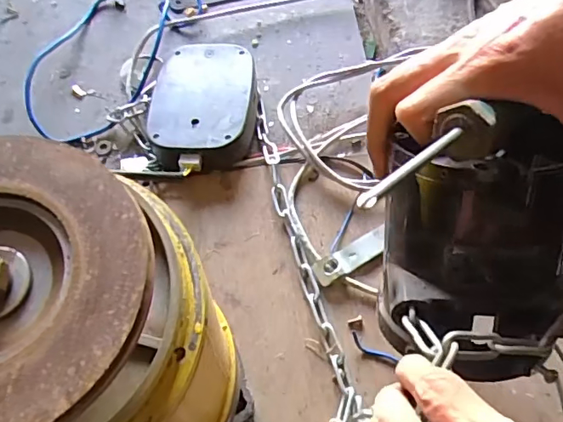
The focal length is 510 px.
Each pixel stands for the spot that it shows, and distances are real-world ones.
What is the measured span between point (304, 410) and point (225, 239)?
15.3 centimetres

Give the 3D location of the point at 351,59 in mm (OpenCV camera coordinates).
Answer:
(79, -169, 568)

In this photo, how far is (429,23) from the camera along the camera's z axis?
0.557 metres

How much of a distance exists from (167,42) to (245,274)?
0.299m

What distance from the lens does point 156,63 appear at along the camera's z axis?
0.554m

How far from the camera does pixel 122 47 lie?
57.1cm

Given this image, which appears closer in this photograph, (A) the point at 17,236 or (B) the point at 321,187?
(A) the point at 17,236

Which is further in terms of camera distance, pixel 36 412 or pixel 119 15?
pixel 119 15

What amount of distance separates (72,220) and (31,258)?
0.017m

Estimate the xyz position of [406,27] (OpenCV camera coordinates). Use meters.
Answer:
(0.136, -0.200, 0.552)

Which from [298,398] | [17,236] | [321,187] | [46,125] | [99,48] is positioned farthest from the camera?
[99,48]

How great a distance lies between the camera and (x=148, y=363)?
15.2cm

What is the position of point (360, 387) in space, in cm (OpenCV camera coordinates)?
(6.0, 13.4, 38.5)

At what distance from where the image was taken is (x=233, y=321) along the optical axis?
1.330 ft

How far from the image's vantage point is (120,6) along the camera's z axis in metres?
0.603

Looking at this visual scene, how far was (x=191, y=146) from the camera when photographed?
0.450 meters

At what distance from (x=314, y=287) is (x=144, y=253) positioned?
29.1cm

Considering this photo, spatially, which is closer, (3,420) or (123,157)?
(3,420)

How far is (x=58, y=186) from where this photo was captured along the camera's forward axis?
0.478ft

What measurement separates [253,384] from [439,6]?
17.87 inches

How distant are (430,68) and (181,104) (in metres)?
0.272

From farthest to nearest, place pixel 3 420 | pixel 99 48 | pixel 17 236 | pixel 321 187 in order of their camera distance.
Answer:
1. pixel 99 48
2. pixel 321 187
3. pixel 17 236
4. pixel 3 420

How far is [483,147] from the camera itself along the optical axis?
232 millimetres
